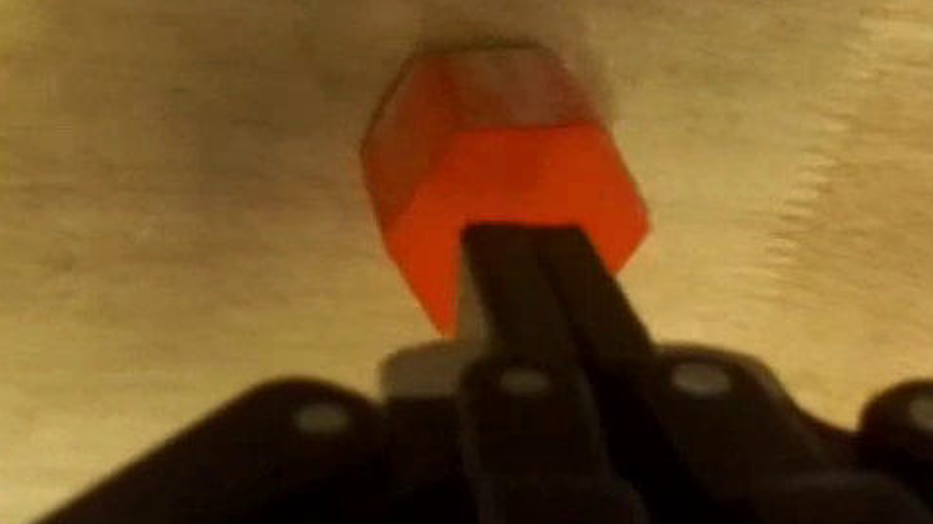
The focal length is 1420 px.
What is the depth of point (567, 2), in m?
0.217
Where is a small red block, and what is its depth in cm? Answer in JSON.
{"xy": [514, 169], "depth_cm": 18.9}
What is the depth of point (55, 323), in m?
0.237
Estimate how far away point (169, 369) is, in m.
0.244
